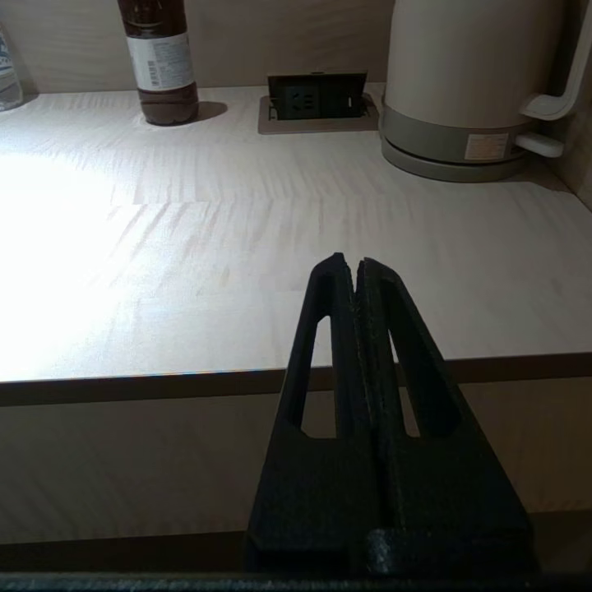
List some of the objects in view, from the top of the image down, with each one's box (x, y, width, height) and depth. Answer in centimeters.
1. brown bottle: [118, 0, 80, 126]; 52.3 cm
2. black power outlet box: [268, 72, 99, 48]; 59.1 cm

